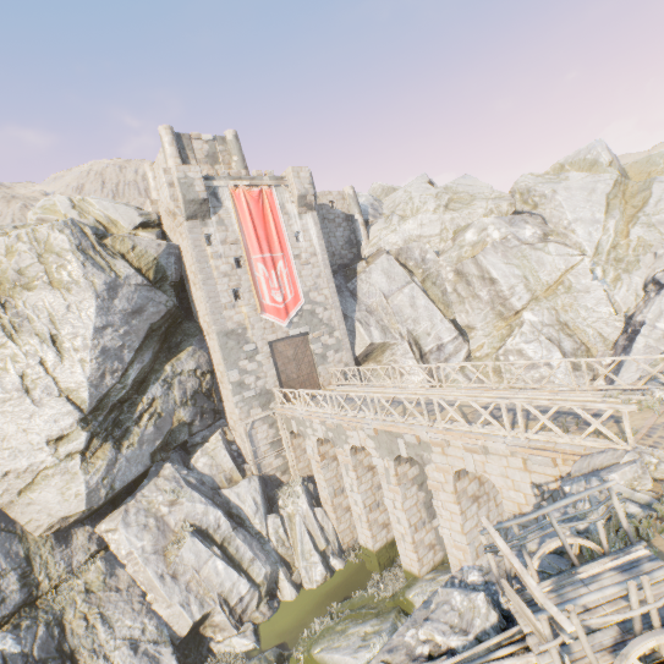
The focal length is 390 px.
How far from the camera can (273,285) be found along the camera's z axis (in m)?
24.4

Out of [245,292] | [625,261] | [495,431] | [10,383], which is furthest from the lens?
[625,261]

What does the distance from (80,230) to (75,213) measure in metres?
3.17

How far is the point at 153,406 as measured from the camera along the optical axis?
67.1 ft

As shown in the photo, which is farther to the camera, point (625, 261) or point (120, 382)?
point (625, 261)

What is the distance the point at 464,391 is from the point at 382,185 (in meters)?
31.0

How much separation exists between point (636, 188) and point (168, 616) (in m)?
38.3

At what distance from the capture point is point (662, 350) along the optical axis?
21013mm

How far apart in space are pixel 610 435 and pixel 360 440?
34.1ft

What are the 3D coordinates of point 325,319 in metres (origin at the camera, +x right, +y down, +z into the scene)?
(-0.42, -0.85, 26.69)

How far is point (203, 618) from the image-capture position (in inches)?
691

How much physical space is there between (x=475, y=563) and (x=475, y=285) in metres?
20.2

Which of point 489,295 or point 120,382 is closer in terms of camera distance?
point 120,382

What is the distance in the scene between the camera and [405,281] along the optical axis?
3049cm

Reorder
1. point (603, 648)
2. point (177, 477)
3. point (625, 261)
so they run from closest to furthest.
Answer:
point (603, 648) < point (177, 477) < point (625, 261)

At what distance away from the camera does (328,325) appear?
2675 cm

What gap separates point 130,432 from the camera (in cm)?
1939

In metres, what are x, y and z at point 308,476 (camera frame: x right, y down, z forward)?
(-1.43, 8.86, 24.17)

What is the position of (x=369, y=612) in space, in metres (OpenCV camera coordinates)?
(1.51, 11.16, 15.69)

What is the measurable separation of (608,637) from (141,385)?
20.8 m

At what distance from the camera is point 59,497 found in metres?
17.3

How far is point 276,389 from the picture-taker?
22.9m

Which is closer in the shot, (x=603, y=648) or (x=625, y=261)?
(x=603, y=648)
